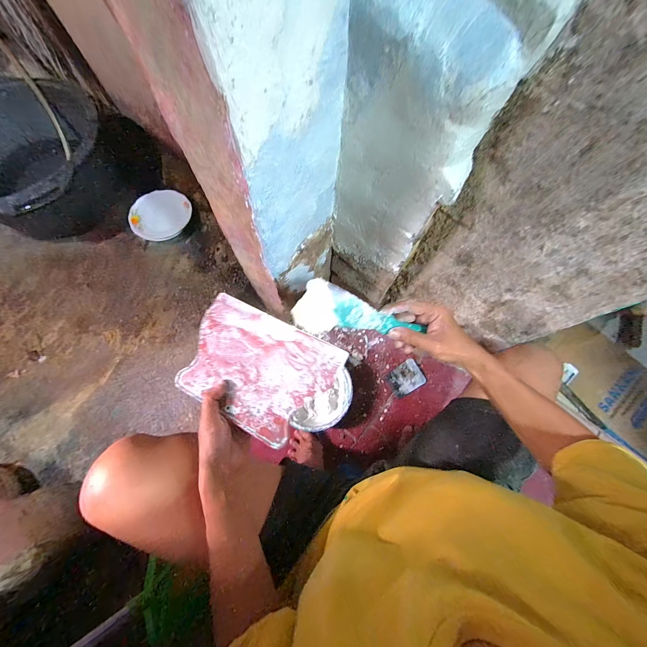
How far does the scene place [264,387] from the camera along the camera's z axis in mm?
355

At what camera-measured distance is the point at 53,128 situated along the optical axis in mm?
1016

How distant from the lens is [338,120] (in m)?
0.384

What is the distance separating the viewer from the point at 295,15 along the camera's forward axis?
0.765ft

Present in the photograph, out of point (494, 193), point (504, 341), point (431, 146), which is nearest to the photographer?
point (431, 146)

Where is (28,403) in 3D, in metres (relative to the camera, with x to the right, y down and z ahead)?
(-0.824, 0.223, 0.778)

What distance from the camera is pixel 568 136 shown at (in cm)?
28.5

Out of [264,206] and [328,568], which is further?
[264,206]

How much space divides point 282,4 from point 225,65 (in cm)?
6.7

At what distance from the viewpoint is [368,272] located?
2.179 ft

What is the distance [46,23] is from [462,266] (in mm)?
1446

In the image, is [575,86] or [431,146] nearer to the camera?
[575,86]

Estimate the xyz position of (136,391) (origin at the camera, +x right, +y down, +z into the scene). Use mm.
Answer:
(-519, 189, 772)

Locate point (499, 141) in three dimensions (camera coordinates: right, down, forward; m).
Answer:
(0.209, -0.215, 0.329)

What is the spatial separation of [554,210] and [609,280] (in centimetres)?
12.6

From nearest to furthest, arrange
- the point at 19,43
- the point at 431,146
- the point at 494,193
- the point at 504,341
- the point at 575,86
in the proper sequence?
1. the point at 575,86
2. the point at 431,146
3. the point at 494,193
4. the point at 504,341
5. the point at 19,43

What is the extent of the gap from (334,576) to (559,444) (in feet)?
1.013

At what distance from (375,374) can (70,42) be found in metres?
1.473

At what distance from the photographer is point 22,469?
2.333 ft

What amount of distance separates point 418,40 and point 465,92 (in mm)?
67

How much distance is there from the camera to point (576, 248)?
363mm

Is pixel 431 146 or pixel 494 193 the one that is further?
pixel 494 193

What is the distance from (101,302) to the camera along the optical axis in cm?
91.3
